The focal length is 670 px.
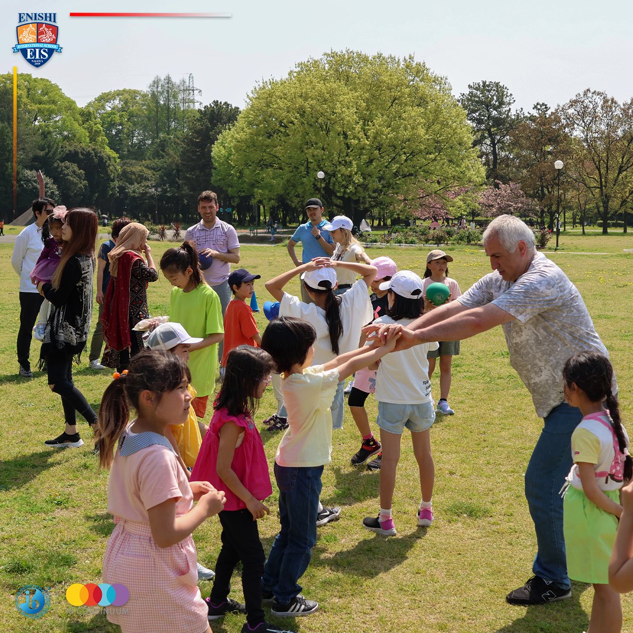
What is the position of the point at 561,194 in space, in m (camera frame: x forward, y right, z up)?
(56.31, 20.49, 10.17)

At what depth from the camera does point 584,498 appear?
11.0 ft

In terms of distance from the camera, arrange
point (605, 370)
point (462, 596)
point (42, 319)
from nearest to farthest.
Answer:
point (605, 370), point (462, 596), point (42, 319)

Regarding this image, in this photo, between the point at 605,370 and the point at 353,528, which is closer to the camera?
the point at 605,370

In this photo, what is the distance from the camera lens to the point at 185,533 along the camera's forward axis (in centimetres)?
251

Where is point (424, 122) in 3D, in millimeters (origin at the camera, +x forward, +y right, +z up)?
(44438, 7118, 12791)

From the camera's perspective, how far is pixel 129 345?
6.16 m

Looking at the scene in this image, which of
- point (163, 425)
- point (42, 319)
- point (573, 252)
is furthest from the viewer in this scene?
point (573, 252)

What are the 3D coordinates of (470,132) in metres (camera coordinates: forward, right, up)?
(46.56, 10.63, 12.75)

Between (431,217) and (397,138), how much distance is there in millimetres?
17671

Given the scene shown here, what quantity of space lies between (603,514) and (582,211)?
64.0 m

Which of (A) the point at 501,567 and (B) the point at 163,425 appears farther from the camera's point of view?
(A) the point at 501,567

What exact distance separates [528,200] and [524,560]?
6025 centimetres

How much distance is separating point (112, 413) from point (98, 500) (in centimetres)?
301

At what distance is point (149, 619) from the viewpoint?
2.57m

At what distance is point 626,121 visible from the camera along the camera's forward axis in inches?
2301

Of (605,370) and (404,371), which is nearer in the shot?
(605,370)

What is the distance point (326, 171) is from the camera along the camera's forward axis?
44938mm

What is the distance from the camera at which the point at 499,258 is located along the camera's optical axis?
12.8 ft

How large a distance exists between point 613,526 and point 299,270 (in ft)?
9.47

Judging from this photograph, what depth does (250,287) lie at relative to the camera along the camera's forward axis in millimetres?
6531

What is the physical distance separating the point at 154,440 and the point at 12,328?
36.4ft

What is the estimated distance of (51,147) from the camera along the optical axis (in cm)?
6800
